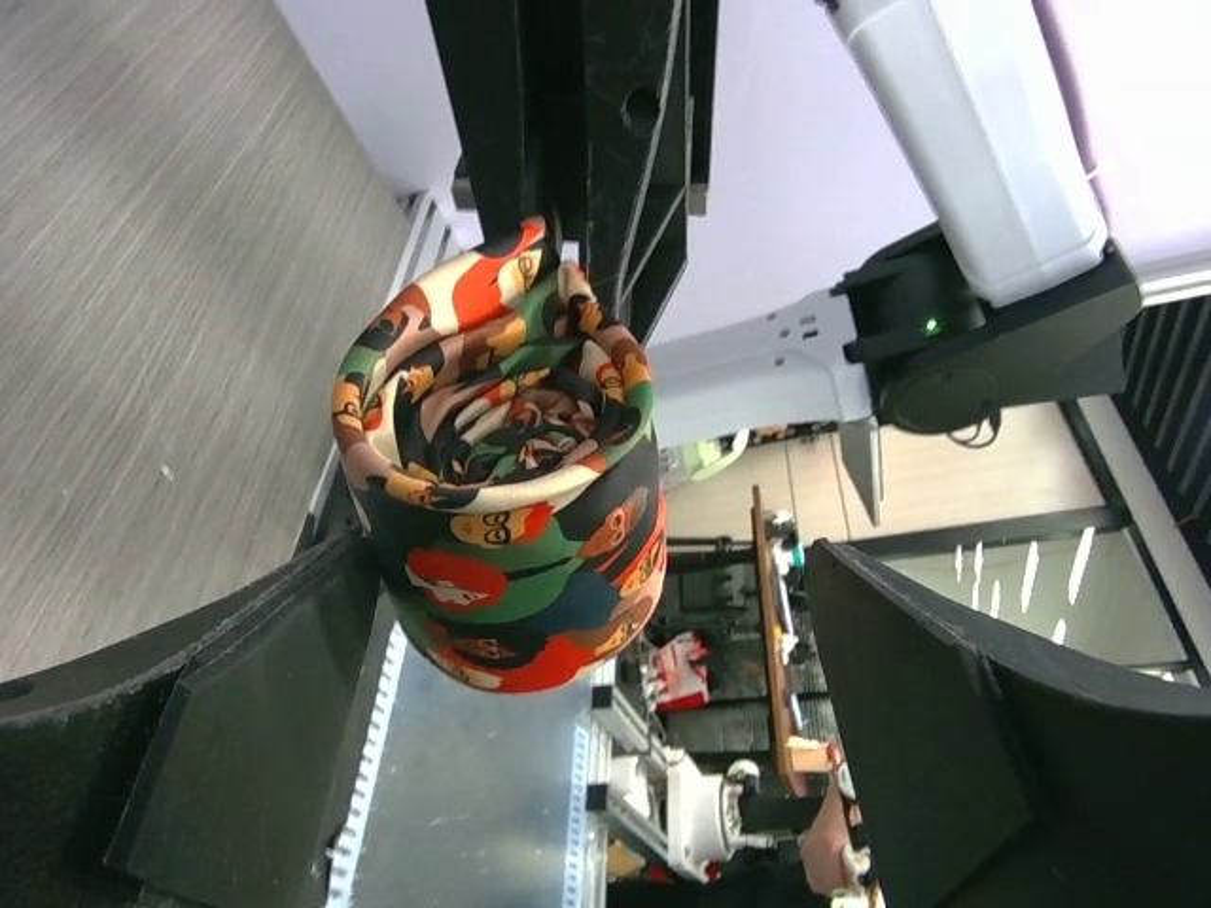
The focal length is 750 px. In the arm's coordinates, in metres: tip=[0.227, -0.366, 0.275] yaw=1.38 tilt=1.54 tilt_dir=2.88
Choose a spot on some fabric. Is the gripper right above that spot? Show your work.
Fabric: at (494, 396)
Going straight down, the gripper lands at: (590, 549)
Gap right in the image ≈ -0.018 m
Gap up in the image ≈ 0.030 m
Image right, in the arm's axes = (cos(yaw), sin(yaw)) = (cos(1.38), sin(1.38)) = (0.190, 0.982)
Image up, in the arm's axes = (-sin(yaw), cos(yaw)) = (-0.982, 0.190)
Move = gap right × image right + gap up × image up = -0.018 × (0.190, 0.982) + 0.030 × (-0.982, 0.190) = (-0.033, -0.012) m
New position = tip + move = (0.227, -0.366) + (-0.033, -0.012) = (0.194, -0.378) m
Distance to move = √((-0.033)² + (-0.012)²) = 0.035 m
Lined up (within 0.02 m)? 0.035 ≥ 0.02, so no
